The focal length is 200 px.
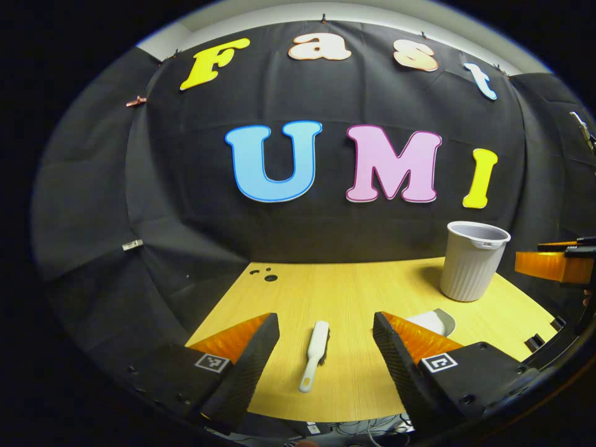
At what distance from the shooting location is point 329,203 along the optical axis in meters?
0.697

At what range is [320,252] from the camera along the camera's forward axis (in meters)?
0.801

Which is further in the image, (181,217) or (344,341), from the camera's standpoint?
(181,217)

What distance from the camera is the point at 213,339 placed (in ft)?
0.324

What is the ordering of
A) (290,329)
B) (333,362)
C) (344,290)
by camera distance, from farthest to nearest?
(344,290) > (290,329) > (333,362)

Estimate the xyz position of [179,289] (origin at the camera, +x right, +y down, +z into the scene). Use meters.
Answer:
(-0.503, 0.304, 0.682)

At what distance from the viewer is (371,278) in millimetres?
693

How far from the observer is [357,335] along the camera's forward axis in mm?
425

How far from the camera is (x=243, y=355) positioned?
0.271ft

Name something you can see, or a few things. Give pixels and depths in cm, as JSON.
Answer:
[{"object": "dustpan", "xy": [439, 321], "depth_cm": 38.4}, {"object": "garbage bin", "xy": [472, 261], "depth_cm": 38.4}, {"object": "wooden desktop", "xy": [328, 292], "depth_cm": 64.4}, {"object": "small white broom", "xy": [314, 355], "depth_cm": 33.5}]

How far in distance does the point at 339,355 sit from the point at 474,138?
93.0cm

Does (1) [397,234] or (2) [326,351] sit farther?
(1) [397,234]

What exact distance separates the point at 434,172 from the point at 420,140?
0.144 meters

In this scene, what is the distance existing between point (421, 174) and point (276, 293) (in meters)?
0.707

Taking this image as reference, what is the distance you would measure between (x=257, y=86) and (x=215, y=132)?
236 millimetres

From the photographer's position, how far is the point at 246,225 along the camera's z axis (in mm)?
779

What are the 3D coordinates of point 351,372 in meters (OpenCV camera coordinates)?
(0.103, 0.370, 0.304)

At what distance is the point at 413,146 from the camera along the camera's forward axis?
54.5 centimetres
